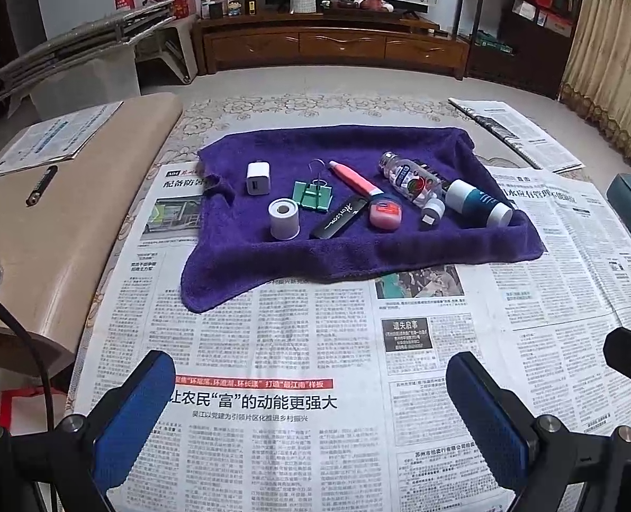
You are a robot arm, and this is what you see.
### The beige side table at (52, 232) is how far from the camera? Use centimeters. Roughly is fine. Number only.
28

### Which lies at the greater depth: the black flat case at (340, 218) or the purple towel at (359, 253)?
black flat case

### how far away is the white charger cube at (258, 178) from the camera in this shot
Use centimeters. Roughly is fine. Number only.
35

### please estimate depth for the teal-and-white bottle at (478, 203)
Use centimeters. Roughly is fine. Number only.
32

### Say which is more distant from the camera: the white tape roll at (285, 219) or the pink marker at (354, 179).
pink marker

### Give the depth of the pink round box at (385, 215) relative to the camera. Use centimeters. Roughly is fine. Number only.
33

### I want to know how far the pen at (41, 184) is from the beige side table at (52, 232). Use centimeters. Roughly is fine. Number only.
11

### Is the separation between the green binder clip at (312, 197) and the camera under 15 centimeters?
No

